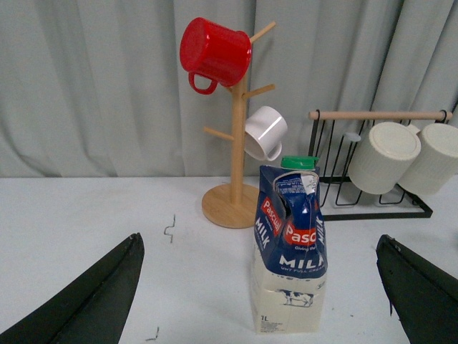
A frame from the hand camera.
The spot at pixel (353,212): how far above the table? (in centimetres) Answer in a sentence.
It's 0.0 cm up.
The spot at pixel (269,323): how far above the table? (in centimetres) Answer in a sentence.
Its height is 2.6 cm.
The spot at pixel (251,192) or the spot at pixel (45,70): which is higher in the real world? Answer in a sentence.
It's the spot at pixel (45,70).
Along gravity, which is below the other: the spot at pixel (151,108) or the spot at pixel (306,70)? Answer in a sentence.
The spot at pixel (151,108) is lower.
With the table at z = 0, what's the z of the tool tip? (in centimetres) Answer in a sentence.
The tips are 25.5 cm up.
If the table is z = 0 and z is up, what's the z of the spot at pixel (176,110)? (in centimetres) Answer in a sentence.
It's 15.8 cm up.
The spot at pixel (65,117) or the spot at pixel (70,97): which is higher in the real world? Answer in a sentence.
The spot at pixel (70,97) is higher.
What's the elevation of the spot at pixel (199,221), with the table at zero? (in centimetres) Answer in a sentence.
Its height is 0.0 cm.
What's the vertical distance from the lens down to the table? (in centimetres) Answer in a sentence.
It's 32.6 cm up.
